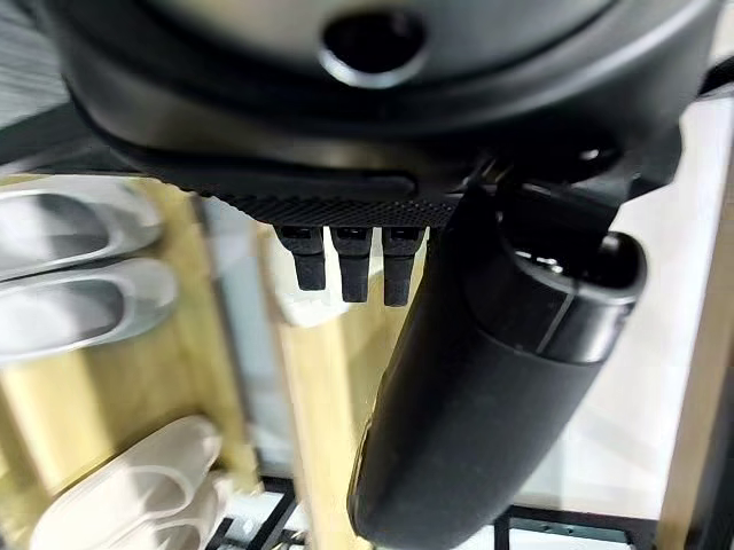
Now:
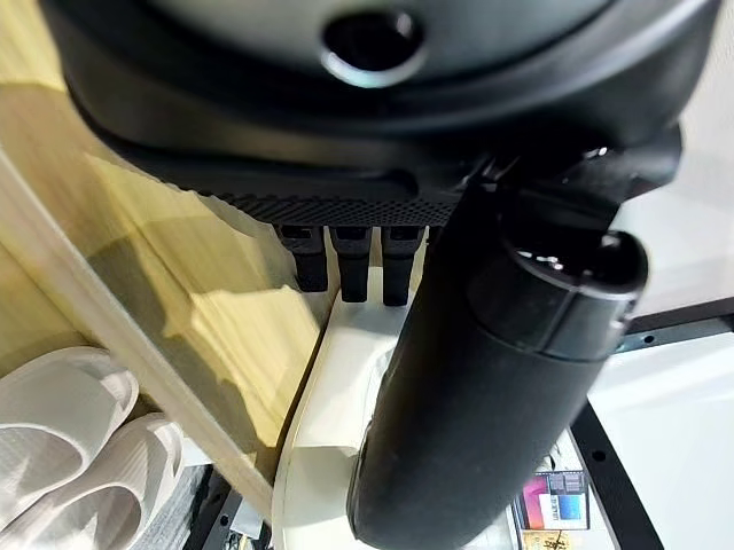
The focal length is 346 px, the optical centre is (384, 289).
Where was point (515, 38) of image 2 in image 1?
on the gripper
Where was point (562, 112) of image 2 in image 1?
on the gripper
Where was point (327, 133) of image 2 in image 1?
on the gripper
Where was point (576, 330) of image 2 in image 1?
on the gripper
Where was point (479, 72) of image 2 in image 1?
on the gripper
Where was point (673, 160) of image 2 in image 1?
on the gripper
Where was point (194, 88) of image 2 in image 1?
on the gripper
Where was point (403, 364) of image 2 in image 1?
on the gripper
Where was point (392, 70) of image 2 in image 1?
on the gripper
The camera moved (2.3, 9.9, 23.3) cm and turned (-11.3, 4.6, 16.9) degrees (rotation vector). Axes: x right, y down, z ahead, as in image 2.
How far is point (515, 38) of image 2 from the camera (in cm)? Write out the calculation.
Same point in image 1: it moves with the camera, so can't triangulate
Depth by eye ≈ 3.8 cm
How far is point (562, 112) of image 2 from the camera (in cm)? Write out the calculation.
Same point in image 1: it moves with the camera, so can't triangulate
Depth by eye ≈ 4.4 cm
